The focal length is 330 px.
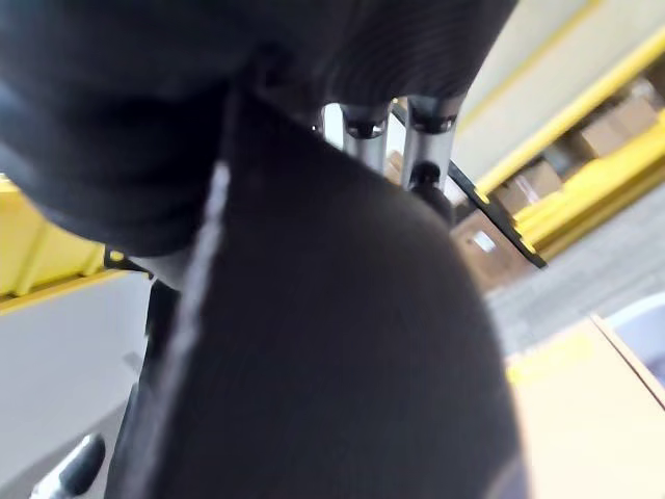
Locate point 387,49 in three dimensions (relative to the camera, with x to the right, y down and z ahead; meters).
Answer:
(0.014, -0.044, 0.067)

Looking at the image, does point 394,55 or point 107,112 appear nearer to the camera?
point 107,112

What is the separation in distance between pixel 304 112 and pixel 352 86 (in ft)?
0.054

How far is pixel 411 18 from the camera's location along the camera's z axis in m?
0.062

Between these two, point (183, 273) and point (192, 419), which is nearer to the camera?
point (192, 419)

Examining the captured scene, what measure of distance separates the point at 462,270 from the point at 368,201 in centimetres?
3.0

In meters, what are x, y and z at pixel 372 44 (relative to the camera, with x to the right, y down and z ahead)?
(0.011, -0.044, 0.066)

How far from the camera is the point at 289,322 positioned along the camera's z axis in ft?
0.159

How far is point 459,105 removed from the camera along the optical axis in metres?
0.096

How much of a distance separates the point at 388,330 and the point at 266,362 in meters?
0.021

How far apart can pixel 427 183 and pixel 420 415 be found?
0.086 meters

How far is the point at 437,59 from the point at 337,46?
0.025 metres

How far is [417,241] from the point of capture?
66mm

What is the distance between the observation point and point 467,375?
2.40 inches

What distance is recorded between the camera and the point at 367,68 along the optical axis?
7.1cm

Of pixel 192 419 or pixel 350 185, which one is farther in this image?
pixel 350 185

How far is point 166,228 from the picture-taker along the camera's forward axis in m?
0.062

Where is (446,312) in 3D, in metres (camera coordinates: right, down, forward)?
(0.025, 0.009, 0.064)

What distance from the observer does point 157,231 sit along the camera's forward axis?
62mm

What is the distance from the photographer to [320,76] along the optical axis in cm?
6.3

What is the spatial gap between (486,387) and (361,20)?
7.3cm
